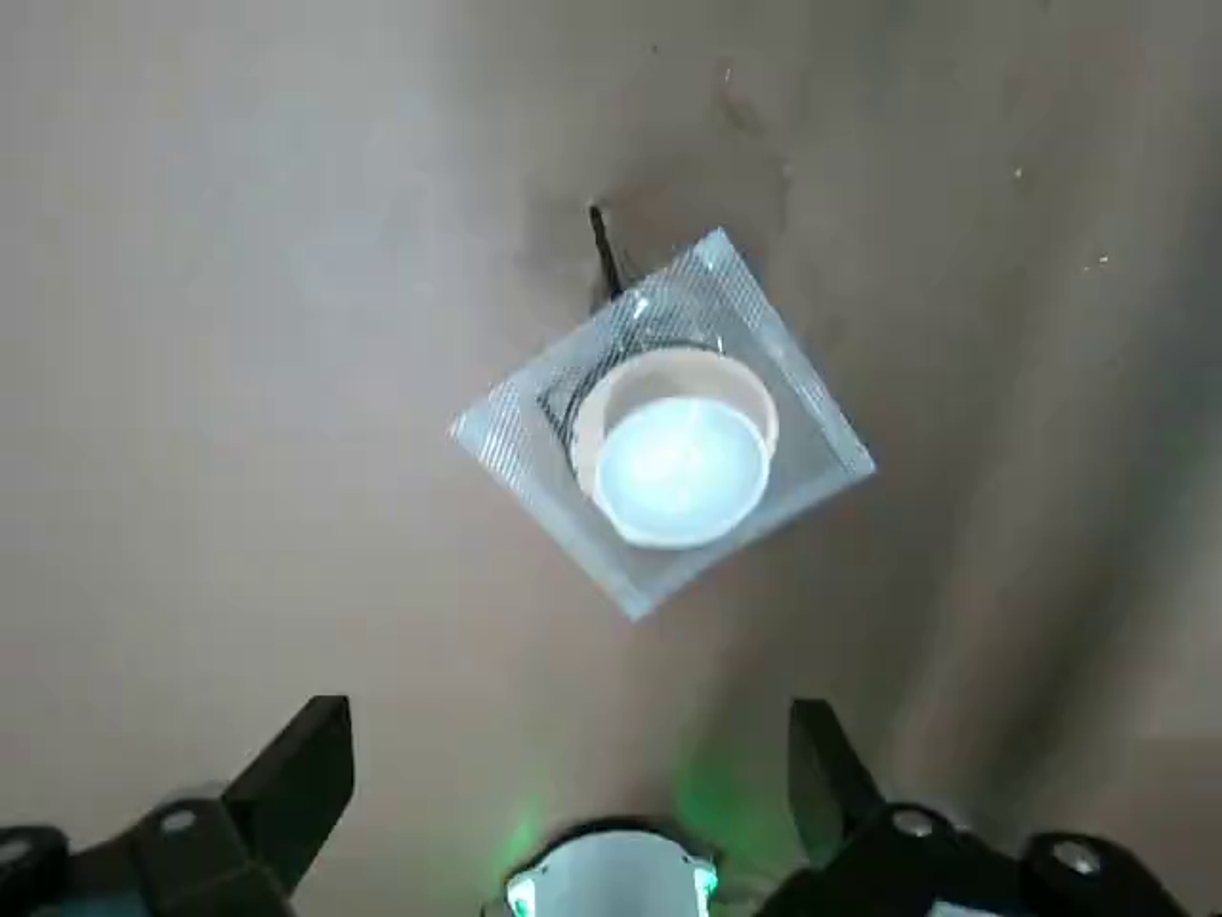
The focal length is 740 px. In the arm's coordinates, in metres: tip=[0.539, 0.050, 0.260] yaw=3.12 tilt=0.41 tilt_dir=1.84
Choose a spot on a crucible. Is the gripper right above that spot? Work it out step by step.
Crucible: pixel (673, 461)
Going straight down, the gripper lands at: (550, 416)
Error right in the image ≈ 0.043 m
Error up in the image ≈ -0.009 m
Image right, in the arm's axes = (cos(yaw), sin(yaw)) = (cos(3.12), sin(3.12)) = (-1.000, 0.022)
Image up, in the arm's axes = (-sin(yaw), cos(yaw)) = (-0.022, -1.000)
Move = error right · image right + error up · image up = 0.043 · (-1.000, 0.022) + (-0.009) · (-0.022, -1.000) = (-0.043, 0.010) m
Target = tip + move = (0.539, 0.050) + (-0.043, 0.010) = (0.496, 0.060) m
Length of the move = √((-0.043)² + 0.010²) = 0.044 m
Lined up (within 0.02 m)? 0.044 ≥ 0.02, so no
